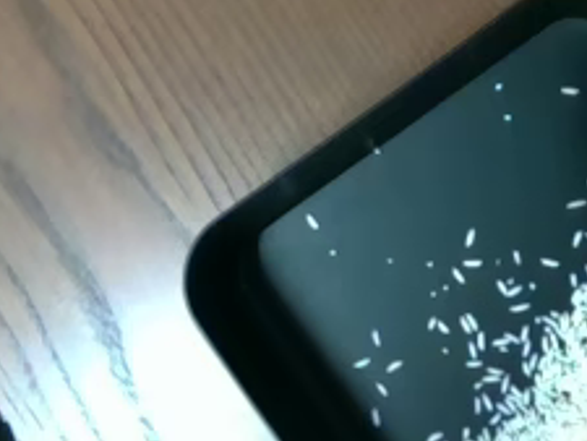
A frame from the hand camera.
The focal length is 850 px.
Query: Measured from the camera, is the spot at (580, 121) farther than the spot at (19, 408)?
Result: No
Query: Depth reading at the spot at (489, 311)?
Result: Depth: 314 millimetres.
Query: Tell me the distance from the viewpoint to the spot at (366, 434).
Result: The depth is 325 millimetres.
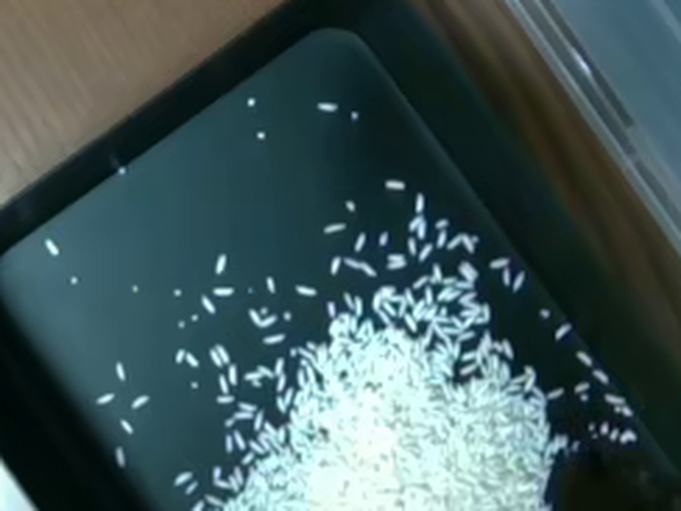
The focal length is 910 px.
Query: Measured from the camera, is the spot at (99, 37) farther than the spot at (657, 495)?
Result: Yes
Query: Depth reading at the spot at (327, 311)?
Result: Depth: 328 millimetres.
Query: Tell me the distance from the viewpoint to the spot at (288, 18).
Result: The depth is 319 millimetres.
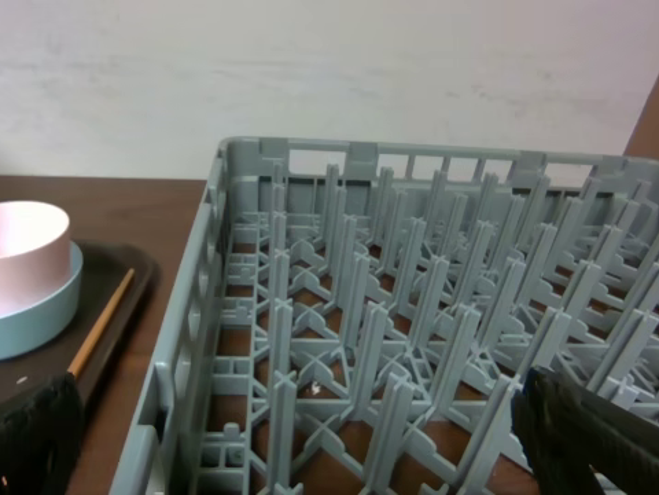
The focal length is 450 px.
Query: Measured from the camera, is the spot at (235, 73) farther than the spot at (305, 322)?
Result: Yes
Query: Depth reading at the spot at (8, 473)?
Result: Depth: 70 millimetres.
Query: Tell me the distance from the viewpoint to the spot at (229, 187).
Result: The depth is 447 millimetres.
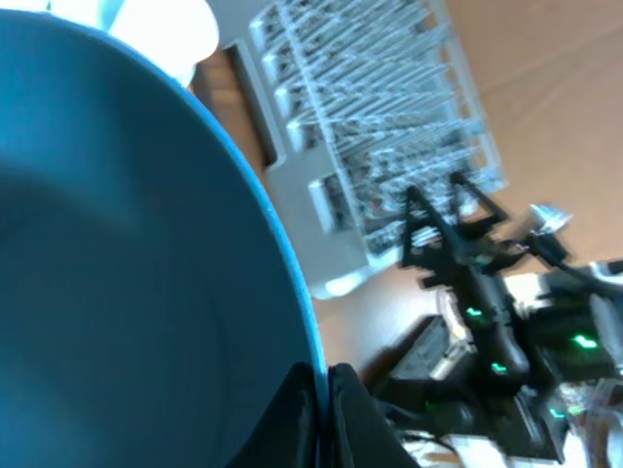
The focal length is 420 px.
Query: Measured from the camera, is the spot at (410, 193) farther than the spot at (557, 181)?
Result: No
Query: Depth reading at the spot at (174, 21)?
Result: Depth: 350 millimetres.
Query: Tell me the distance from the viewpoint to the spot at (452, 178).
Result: The depth is 473 millimetres.
